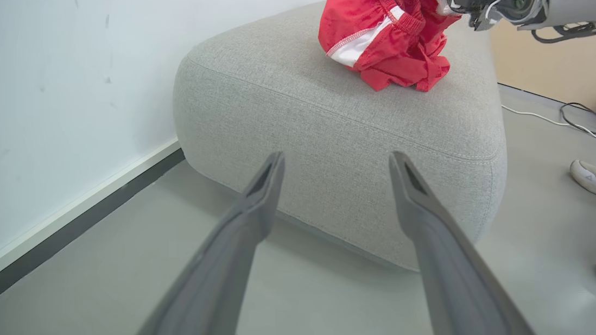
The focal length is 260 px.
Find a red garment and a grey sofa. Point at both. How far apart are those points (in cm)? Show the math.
Red garment: pixel (386, 36), depth ≈ 32.2 cm
Grey sofa: pixel (340, 122), depth ≈ 35.3 cm
Difference in the image plane ≈ 11.8 cm
Depth difference = 35.3 − 32.2 = 3.1 cm
Straight-line distance = √(difference in the image plane² + depth difference²) = √(11.8² + 3.1²) = 12.2 cm
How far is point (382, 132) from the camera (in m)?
0.345
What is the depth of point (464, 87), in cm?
41.2
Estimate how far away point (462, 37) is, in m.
0.600
